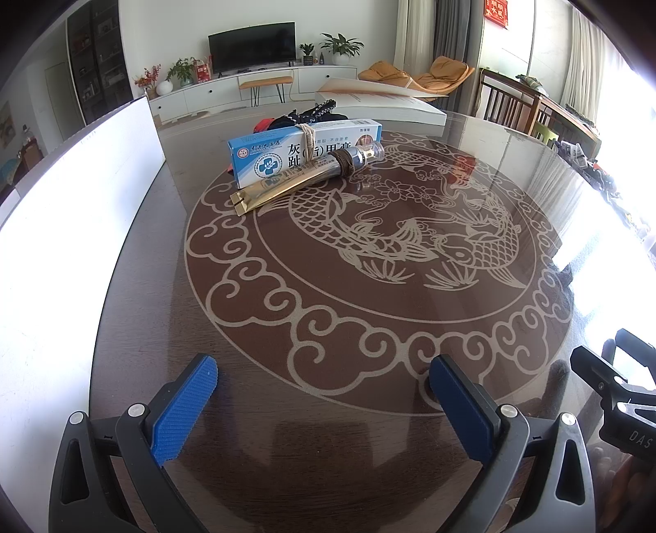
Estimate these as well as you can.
**Pixel (183, 159) or pixel (348, 249): which one is nearer the camera? Tell me briefly.**
Of pixel (183, 159) and pixel (348, 249), the shallower in depth is pixel (348, 249).

**Estimate the real-world distance between pixel (242, 436) and pixel (296, 120). In mm, please. Tell me briefly.**
Pixel (242, 436) and pixel (296, 120) are 255 mm apart.

**Say whether pixel (235, 260) sits closer to the lens than pixel (242, 436) does. True or false?**
False.

**I need to know which of pixel (264, 497) and pixel (296, 120) is farther from the camera. Tell me briefly.**
Measured from the camera, the farther of pixel (264, 497) and pixel (296, 120) is pixel (296, 120).

**How much distance separates the camera from pixel (195, 380), in mm? Tell me briefly.**
In this image, the depth of pixel (195, 380) is roughly 87 mm.

